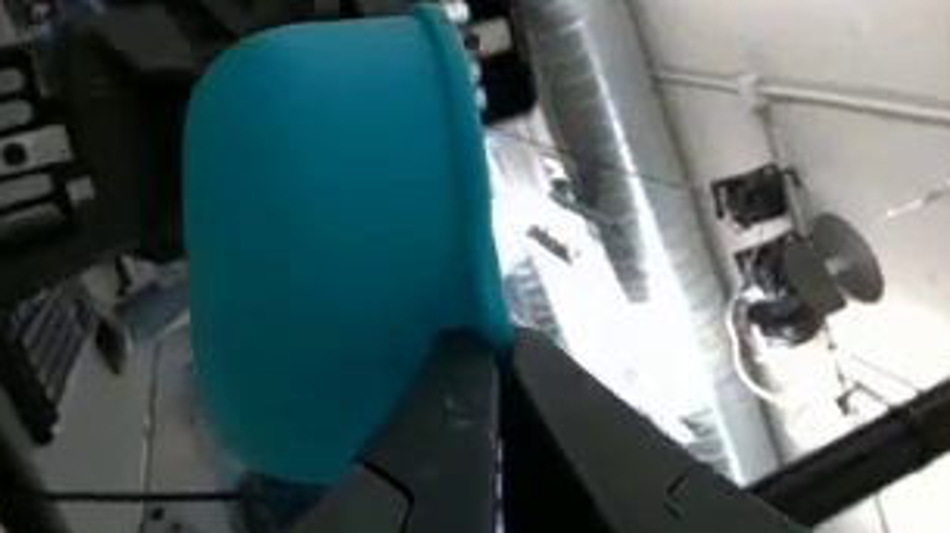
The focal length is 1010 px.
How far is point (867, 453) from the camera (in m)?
0.650
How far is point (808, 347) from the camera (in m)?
3.952
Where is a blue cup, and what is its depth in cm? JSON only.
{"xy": [337, 191], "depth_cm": 11.0}
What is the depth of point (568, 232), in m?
4.784
